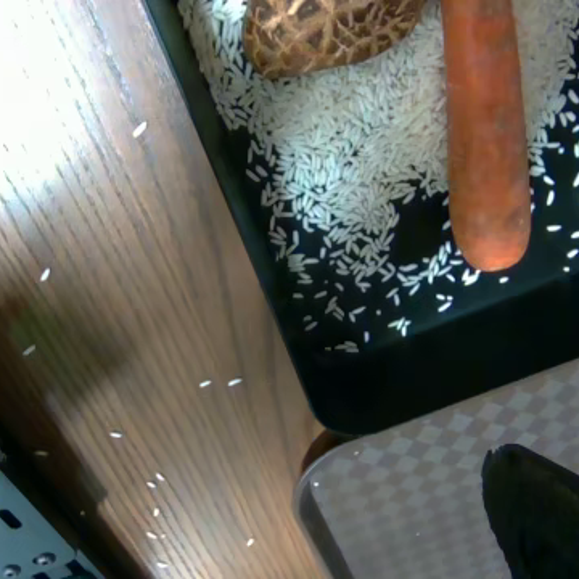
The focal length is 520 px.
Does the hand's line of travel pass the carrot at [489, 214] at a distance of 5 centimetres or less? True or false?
false
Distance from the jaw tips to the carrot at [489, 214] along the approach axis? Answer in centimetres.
11.5 centimetres
